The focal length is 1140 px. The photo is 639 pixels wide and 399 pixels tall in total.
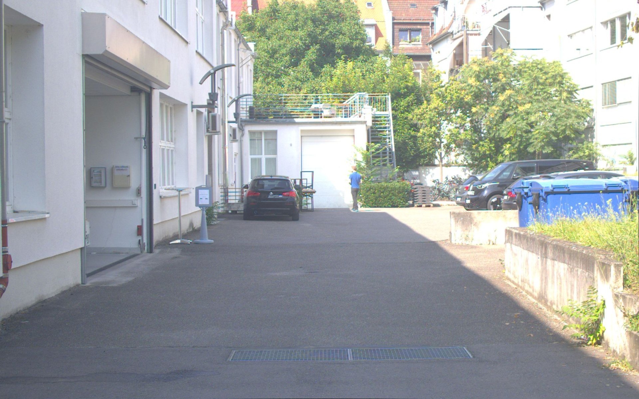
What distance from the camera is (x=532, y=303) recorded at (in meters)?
13.1

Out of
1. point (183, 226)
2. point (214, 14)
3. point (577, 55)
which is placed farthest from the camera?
point (577, 55)

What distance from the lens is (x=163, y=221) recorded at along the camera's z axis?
22633 millimetres

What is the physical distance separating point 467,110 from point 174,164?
34.3 meters

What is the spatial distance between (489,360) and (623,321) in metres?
1.15

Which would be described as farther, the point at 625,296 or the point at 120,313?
the point at 120,313

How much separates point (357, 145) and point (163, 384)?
43852 millimetres

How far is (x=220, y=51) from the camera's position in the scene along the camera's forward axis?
1356 inches

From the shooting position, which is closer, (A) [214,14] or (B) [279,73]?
(A) [214,14]

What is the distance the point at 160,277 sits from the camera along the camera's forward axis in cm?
1731

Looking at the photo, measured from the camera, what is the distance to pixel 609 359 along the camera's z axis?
31.7 ft

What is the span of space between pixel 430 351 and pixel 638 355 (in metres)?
1.96

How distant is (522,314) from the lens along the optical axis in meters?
12.3

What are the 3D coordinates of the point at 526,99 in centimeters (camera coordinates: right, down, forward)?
(1035, -472, 5656)

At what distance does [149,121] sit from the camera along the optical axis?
22104mm

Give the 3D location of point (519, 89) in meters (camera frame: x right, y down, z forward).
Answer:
(10.16, -5.32, 57.46)

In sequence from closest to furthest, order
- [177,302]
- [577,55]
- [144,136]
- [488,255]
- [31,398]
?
[31,398]
[177,302]
[488,255]
[144,136]
[577,55]

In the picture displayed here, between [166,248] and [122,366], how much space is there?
43.5ft

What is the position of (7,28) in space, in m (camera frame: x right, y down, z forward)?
(-3.14, -1.68, 11.56)

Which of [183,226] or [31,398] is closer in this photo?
[31,398]

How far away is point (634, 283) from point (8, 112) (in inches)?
248

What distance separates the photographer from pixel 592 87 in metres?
60.0

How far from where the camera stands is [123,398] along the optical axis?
8115 mm
